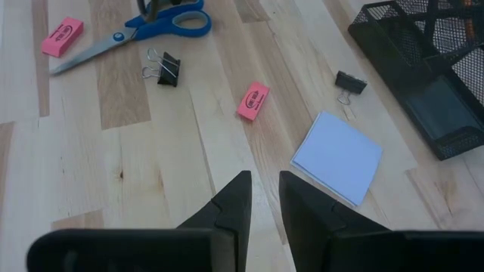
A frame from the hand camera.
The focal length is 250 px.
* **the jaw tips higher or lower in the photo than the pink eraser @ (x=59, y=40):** lower
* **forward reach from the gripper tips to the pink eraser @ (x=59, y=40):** 18.2 cm
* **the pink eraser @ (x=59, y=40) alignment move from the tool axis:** 20.5 cm left, then 6.0 cm up
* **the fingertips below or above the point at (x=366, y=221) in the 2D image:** above
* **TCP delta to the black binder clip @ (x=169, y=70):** 8.7 cm left, then 3.0 cm up, then 16.8 cm forward
